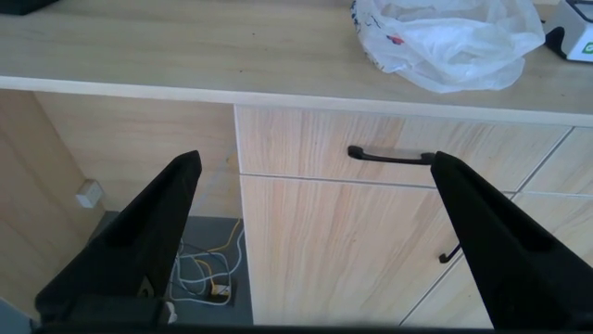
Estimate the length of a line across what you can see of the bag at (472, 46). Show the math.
Actual size: about 20.4 cm
Endpoints: (363, 46), (537, 46)
Size in the image = 537 - 363 = 174 px
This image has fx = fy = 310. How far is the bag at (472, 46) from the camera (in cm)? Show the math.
Depth = focal length * actual size / size in the image = 310 * 20.4 / 174 = 36.3 cm
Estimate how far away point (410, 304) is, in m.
0.798
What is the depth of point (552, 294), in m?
0.071
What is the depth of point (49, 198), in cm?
103.4
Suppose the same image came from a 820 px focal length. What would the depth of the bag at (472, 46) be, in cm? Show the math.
Depth = focal length * actual size / size in the image = 820 * 20.4 / 174 = 96.1 cm
